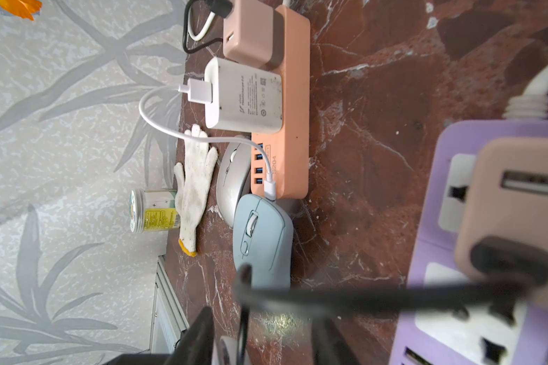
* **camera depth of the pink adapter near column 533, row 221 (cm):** 6
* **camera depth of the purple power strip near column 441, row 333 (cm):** 11
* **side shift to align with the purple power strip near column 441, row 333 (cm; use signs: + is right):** +9
